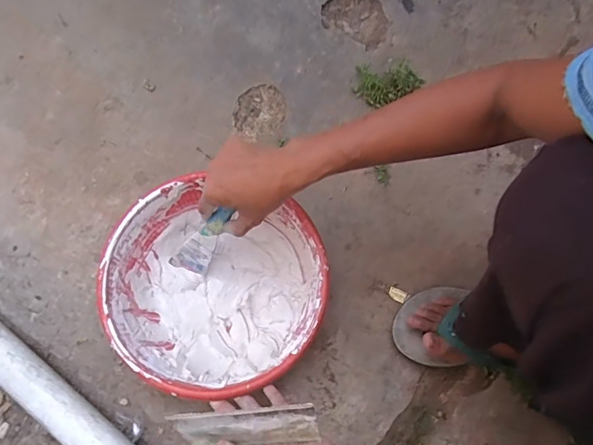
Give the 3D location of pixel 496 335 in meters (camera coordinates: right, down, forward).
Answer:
(0.210, 0.118, 0.462)

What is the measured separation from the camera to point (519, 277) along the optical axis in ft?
0.829

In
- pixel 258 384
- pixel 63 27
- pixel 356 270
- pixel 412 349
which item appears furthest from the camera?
pixel 63 27

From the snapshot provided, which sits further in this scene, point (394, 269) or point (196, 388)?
point (394, 269)

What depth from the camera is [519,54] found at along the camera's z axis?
28.33 inches

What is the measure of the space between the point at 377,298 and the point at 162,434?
0.327m

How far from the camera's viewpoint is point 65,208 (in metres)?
0.626

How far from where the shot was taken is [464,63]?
70.1 centimetres

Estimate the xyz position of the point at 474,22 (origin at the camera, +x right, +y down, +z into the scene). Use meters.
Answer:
(0.289, -0.325, 0.717)

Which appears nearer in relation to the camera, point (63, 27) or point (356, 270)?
point (356, 270)

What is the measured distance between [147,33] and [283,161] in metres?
0.425

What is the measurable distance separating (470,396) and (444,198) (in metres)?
0.274

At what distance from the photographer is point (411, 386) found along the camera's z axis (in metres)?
0.573

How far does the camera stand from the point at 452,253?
0.619m

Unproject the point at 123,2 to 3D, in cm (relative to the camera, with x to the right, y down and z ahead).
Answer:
(-28.1, -35.6, 71.3)

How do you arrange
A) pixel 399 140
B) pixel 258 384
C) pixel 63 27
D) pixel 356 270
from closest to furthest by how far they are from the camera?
pixel 399 140 < pixel 258 384 < pixel 356 270 < pixel 63 27

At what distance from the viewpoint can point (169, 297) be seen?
585mm

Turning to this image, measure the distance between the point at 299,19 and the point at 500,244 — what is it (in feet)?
1.894

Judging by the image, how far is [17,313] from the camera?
1.923 feet

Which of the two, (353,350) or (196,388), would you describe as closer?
(196,388)

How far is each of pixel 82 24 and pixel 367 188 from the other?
524 millimetres

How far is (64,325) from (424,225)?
511mm

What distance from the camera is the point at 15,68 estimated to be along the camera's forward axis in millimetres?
690
